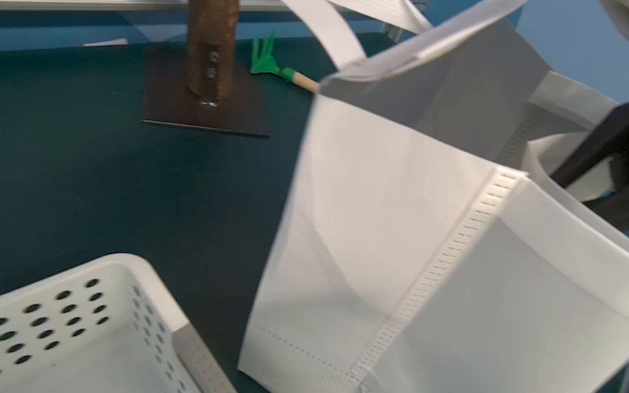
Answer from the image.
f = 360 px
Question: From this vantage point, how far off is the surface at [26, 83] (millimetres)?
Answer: 417 mm.

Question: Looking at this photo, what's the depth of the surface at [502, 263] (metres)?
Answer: 0.135 m.

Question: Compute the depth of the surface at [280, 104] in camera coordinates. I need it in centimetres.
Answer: 51.6 cm.

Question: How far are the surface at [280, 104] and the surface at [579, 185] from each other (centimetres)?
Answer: 40.6 cm.

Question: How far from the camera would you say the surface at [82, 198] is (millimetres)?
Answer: 358 mm.

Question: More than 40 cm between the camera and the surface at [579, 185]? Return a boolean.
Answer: False

